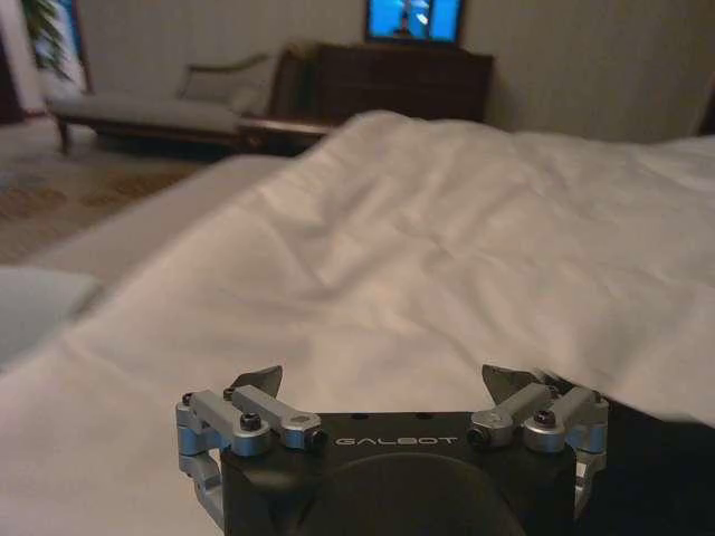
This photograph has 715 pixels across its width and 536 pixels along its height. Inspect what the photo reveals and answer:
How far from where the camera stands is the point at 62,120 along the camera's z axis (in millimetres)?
3047

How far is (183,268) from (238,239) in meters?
0.083

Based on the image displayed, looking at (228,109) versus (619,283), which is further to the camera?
(228,109)

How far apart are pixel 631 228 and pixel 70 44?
529.6 cm

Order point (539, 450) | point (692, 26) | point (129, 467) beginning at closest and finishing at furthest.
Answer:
point (539, 450)
point (129, 467)
point (692, 26)

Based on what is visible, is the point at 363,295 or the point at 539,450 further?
the point at 363,295

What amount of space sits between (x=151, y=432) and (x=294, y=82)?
2.995 metres

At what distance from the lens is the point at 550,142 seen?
1.338m

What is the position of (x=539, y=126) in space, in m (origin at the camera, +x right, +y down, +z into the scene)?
(1.326, -1.111, 3.285)

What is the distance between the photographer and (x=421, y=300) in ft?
1.399

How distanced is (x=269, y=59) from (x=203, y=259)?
2793 mm

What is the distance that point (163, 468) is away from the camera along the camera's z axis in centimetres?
22.8

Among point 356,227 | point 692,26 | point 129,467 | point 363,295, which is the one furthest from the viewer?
point 692,26

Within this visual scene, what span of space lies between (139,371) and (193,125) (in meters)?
3.016

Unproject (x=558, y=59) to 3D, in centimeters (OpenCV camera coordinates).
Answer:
(138.3, -152.0, 308.8)

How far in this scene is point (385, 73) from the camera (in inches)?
112.34

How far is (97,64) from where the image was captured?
11.411 ft

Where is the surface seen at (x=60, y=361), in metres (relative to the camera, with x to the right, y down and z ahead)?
(-0.185, 0.053, 0.269)

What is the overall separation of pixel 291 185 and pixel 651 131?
349.6 centimetres

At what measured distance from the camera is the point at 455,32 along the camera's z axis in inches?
121.56

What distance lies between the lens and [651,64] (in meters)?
3.021

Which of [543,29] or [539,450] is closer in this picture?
[539,450]

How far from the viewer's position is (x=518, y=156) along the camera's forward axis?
3.390 feet
